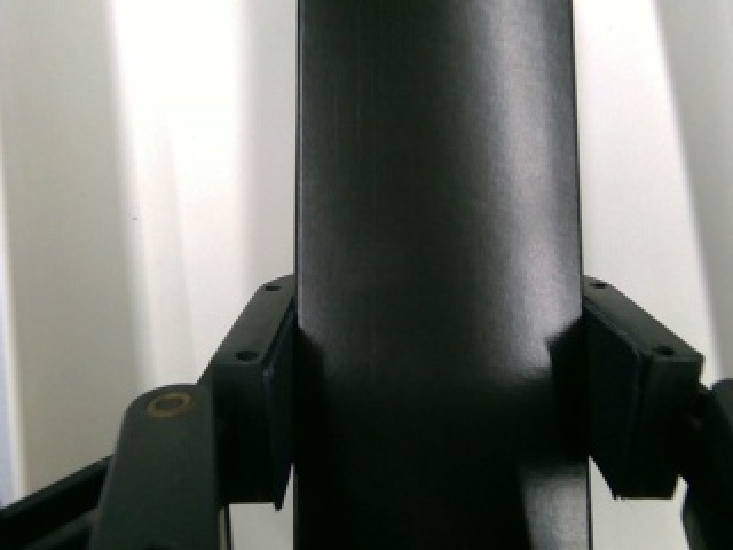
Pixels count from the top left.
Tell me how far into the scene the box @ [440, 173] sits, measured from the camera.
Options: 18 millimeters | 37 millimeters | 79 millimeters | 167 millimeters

79 millimeters

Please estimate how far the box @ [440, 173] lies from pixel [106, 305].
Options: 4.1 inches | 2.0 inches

4.1 inches

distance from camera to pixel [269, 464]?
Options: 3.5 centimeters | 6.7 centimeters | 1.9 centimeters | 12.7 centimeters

6.7 centimeters

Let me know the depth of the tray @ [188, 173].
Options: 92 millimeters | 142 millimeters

142 millimeters

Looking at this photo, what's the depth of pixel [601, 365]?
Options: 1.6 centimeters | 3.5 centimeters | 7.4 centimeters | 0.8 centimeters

7.4 centimeters

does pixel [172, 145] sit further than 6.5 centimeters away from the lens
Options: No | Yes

Yes

